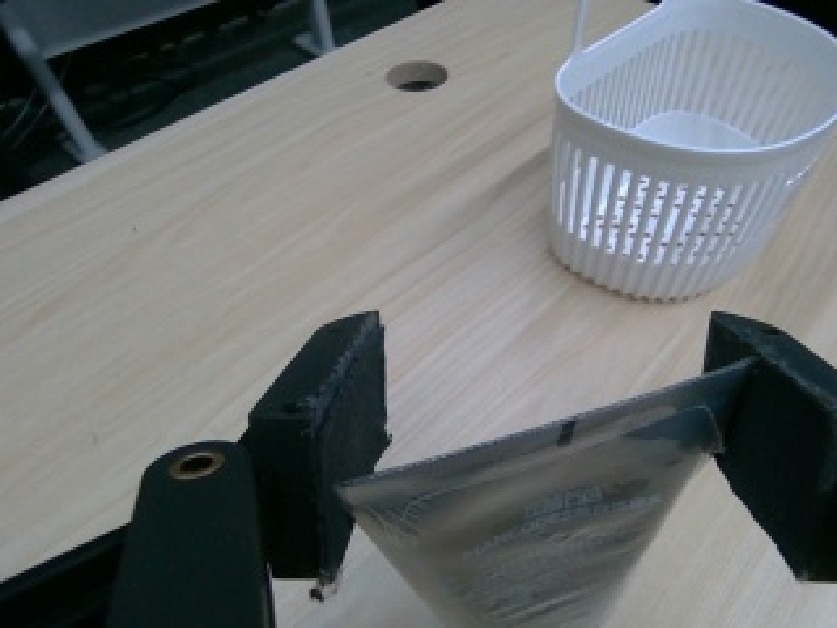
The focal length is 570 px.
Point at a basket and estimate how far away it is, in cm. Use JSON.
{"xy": [704, 98], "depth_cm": 35.8}
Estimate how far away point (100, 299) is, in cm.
30.4
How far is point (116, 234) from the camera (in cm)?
33.6
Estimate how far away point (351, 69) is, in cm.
46.1
